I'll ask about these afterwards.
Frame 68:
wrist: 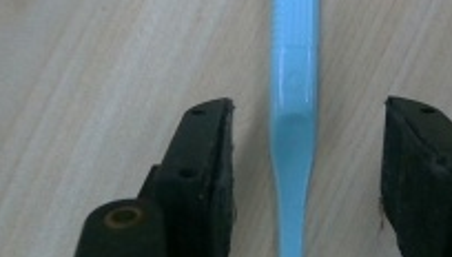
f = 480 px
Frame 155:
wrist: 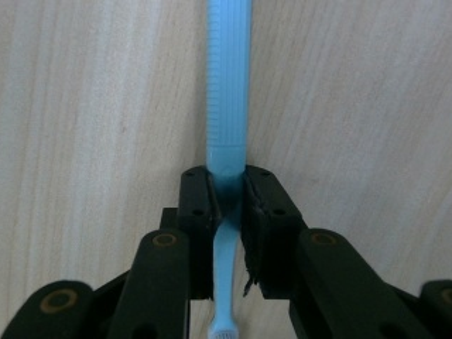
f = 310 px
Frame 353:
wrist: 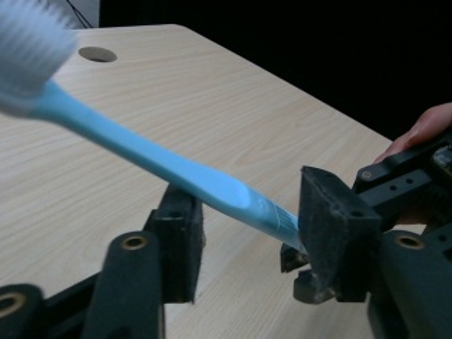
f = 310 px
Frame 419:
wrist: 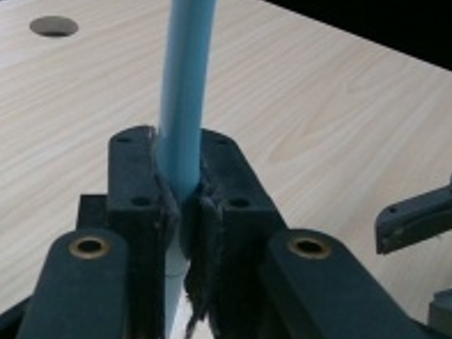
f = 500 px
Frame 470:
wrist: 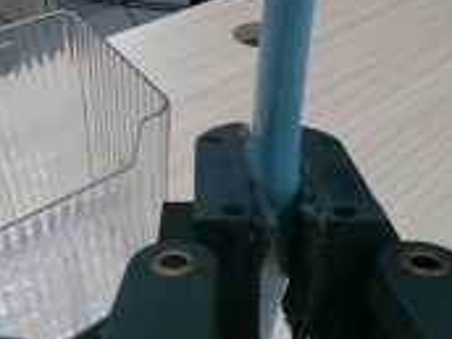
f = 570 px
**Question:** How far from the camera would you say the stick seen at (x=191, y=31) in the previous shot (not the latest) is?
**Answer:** Depth: 7.6 cm.

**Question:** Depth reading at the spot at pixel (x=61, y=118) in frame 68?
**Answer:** The camera is 13.5 cm from the spot at pixel (x=61, y=118) in frame 68.

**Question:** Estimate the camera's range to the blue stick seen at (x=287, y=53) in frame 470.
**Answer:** About 7.8 cm from the camera.

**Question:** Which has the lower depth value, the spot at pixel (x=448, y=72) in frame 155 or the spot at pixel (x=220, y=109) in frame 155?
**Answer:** The spot at pixel (x=220, y=109) in frame 155, by the look of it.

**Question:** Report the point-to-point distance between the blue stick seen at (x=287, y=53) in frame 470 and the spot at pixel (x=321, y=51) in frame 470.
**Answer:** About 41.7 cm apart.

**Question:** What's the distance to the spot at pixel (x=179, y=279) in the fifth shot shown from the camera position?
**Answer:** About 6.9 cm.

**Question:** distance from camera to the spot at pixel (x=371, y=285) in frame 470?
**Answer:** 7.4 cm.

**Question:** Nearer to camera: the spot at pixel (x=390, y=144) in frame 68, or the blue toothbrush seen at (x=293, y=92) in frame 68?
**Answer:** The spot at pixel (x=390, y=144) in frame 68 sits closer.

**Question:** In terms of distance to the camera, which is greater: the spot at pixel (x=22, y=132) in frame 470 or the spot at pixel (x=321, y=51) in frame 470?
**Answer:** The spot at pixel (x=321, y=51) in frame 470 sits farther back.

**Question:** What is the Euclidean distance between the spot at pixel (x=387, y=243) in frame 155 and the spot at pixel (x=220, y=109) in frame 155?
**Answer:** That's roughly 8.4 cm.

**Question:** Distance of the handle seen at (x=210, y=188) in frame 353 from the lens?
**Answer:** The handle seen at (x=210, y=188) in frame 353 sits about 8.4 cm away.

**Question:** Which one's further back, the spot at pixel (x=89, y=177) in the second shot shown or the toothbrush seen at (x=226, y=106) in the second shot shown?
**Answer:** I'd go with the spot at pixel (x=89, y=177) in the second shot shown.

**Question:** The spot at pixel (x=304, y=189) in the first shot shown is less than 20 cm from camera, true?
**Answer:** Yes

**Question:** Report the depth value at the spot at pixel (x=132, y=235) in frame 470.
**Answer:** It's 25.2 cm away.

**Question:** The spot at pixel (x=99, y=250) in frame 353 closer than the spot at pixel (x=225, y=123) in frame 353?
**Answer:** Yes

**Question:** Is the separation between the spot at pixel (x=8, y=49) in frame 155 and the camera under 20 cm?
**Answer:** Yes

